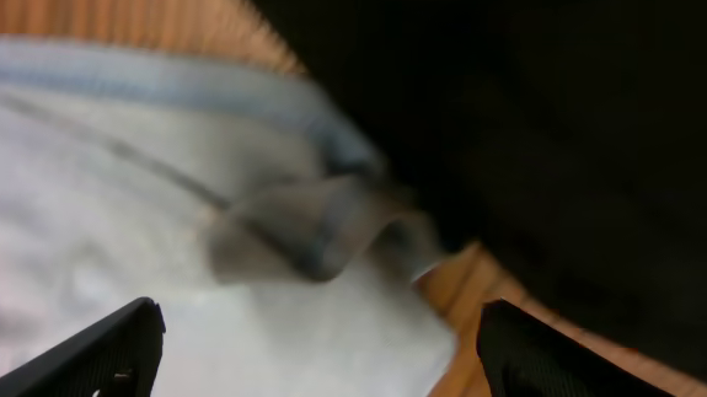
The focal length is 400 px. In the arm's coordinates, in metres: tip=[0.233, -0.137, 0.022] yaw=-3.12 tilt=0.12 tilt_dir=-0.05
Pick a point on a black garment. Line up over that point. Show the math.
Black garment: at (515, 66)
Spot straight below the gripper: (329, 260)
Error right in the image ≈ 0.042 m
Error up in the image ≈ 0.056 m
Image right, in the arm's axes = (cos(yaw), sin(yaw)) = (cos(-3.12), sin(-3.12)) = (-1.000, -0.022)
Image up, in the arm's axes = (-sin(yaw), cos(yaw)) = (0.022, -1.000)
Move = error right * image right + error up * image up = 0.042 * (-1.000, -0.022) + 0.056 * (0.022, -1.000) = (-0.041, -0.057) m
New position = tip + move = (0.233, -0.137) + (-0.041, -0.057) = (0.192, -0.194) m
Distance to move = sqrt((-0.041)^2 + (-0.057)^2) = 0.070 m
Lined up already (within 0.02 m)? 0.070 >= 0.02, so no
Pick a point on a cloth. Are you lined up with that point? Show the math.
Cloth: at (100, 183)
Spot straight below the gripper: (329, 260)
Error right in the image ≈ -0.074 m
Error up in the image ≈ 0.018 m
Image right, in the arm's axes = (cos(yaw), sin(yaw)) = (cos(-3.12), sin(-3.12)) = (-1.000, -0.022)
Image up, in the arm's axes = (-sin(yaw), cos(yaw)) = (0.022, -1.000)
Move = error right * image right + error up * image up = -0.074 * (-1.000, -0.022) + 0.018 * (0.022, -1.000) = (0.074, -0.016) m
New position = tip + move = (0.233, -0.137) + (0.074, -0.016) = (0.307, -0.153) m
Distance to move = sqrt(0.074^2 + (-0.016)^2) = 0.076 m
Lined up (within 0.02 m)? 0.076 >= 0.02, so no
